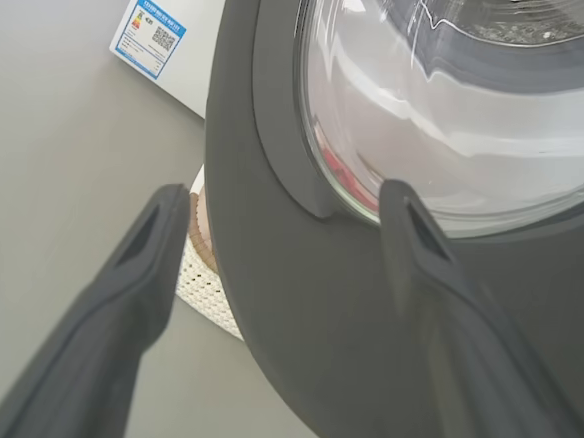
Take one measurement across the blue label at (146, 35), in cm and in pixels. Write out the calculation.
Physical size ~ 7.4 cm
Opposite edges: (125, 23), (173, 52)
Apparent size = sqrt((173 - 125)**2 + (52 - 23)**2) = 56 px
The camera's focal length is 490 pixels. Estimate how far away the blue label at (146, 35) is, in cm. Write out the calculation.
Depth = focal length * physical size / apparent size = 490 * 7.4 / 56 = 64.8 cm
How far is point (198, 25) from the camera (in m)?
0.618
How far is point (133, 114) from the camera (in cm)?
68.4
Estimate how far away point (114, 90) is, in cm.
68.5
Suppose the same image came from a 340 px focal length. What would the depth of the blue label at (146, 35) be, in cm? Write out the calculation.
Depth = focal length * physical size / apparent size = 340 * 7.4 / 56 = 44.9 cm
